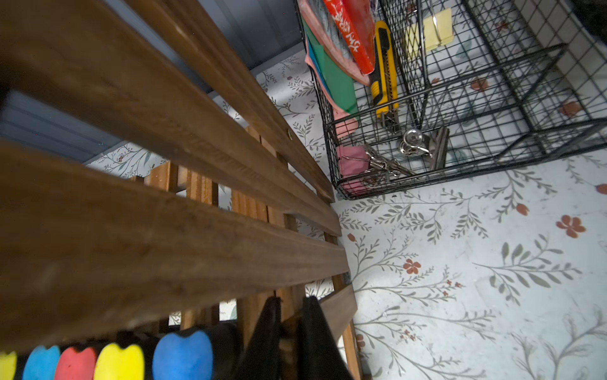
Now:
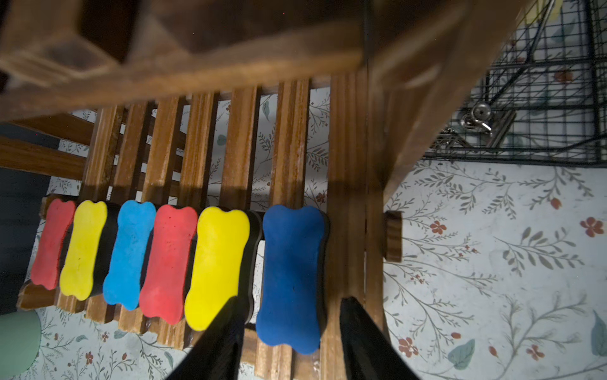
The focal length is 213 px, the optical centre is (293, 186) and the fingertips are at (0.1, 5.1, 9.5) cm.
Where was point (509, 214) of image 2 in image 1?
[479, 233]
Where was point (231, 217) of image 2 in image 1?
[127, 356]
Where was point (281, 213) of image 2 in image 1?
[172, 345]
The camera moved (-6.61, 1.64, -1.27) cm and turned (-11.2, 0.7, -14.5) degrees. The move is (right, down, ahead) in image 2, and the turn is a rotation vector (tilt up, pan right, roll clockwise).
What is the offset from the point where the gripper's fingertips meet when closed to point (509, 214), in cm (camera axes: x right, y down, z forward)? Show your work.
Match in image 1: (479, 233)
Lens distortion: small
With the camera's turn undone = (479, 233) rotated by (11.2, -0.7, 14.5) degrees = (455, 233)
Shift in x = 455 − 509 = -54 px
Pixels from centre = 455 − 293 = 162 px
Depth = (focal length × move right − pixels from centre × move ahead) ÷ shift = (213 × (-6.61) − 162 × (-1.27)) ÷ (-54) = (-1407.93 − (-205.74)) ÷ (-54) = -1202.19 ÷ (-54) = 22.3 cm
Right of the camera = (x − centre x) × depth ÷ focal length = (509 − 293) × 22.3 ÷ 213 = 22.6 cm
Down from the camera = (y − centre y) × depth ÷ focal length = (214 − 186) × 22.3 ÷ 213 = 2.9 cm
Offset = (right, down, depth) − fingertips = (22.6, 2.9, 22.3) − (0.1, 5.1, 9.5) = (22.5, -2.2, 12.8) cm
Between the fingers? no
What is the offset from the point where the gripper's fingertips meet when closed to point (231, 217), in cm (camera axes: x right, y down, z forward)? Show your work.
Match in image 1: (127, 356)
Lens distortion: small
With the camera's turn undone = (127, 356) rotated by (11.2, -0.7, 14.5) degrees = (111, 258)
Shift in x = 111 − 231 = -120 px
Pixels from centre = 111 − 293 = -182 px
Depth = (focal length × move right − pixels from centre × move ahead) ÷ shift = (213 × (-6.61) − (-182) × (-1.27)) ÷ (-120) = (-1407.93 − 231.14) ÷ (-120) = -1639.07 ÷ (-120) = 13.7 cm
Right of the camera = (x − centre x) × depth ÷ focal length = (231 − 293) × 13.7 ÷ 213 = -4.0 cm
Down from the camera = (y − centre y) × depth ÷ focal length = (217 − 186) × 13.7 ÷ 213 = 2.0 cm
Offset = (right, down, depth) − fingertips = (-4.0, 2.0, 13.7) − (0.1, 5.1, 9.5) = (-4.1, -3.1, 4.2) cm
Between the fingers? no
